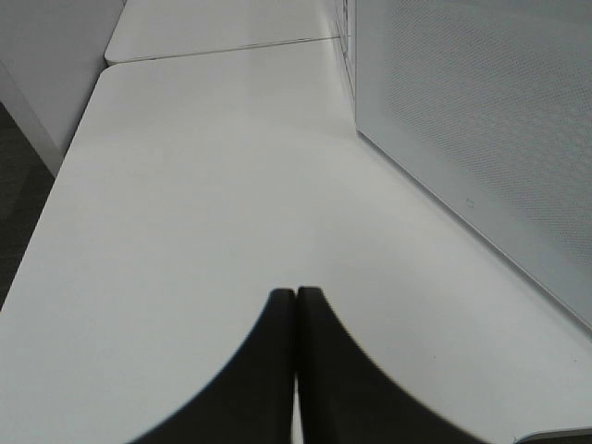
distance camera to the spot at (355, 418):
6 centimeters
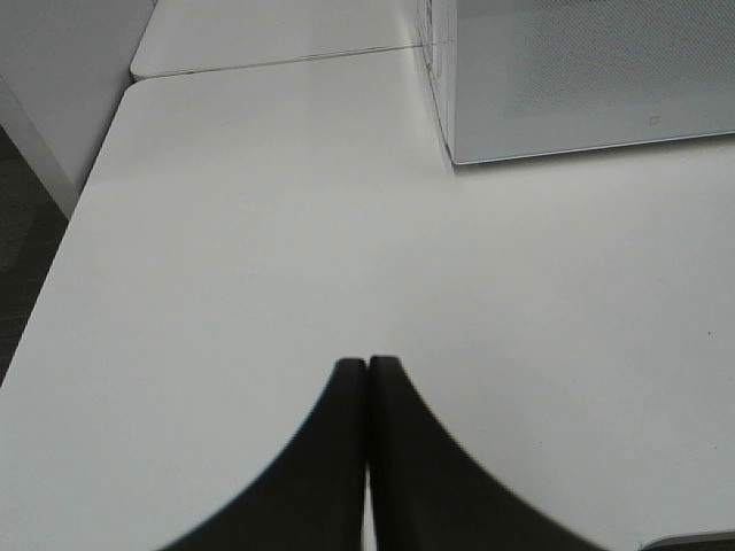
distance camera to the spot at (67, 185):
58 centimeters
